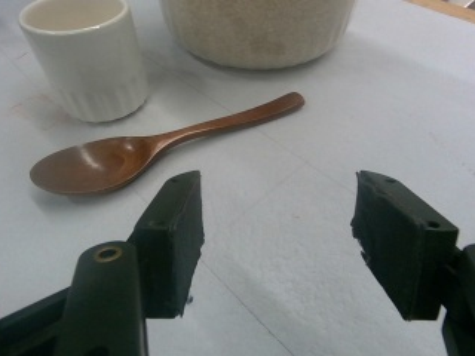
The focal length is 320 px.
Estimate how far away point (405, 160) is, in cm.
21.2
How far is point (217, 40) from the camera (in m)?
0.244
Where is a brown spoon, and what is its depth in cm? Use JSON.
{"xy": [94, 166], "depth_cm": 19.1}
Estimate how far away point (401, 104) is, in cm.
25.2
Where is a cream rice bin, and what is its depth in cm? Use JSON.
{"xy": [242, 33], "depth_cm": 23.3}
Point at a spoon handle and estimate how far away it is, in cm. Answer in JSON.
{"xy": [269, 111], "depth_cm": 23.6}
